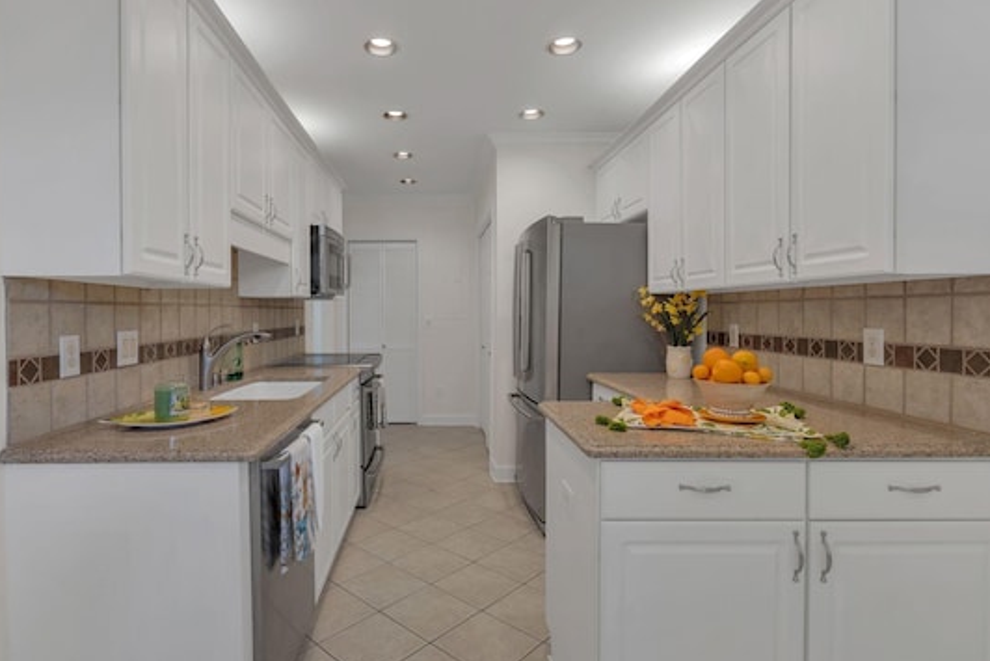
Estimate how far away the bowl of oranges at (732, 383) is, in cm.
161.7
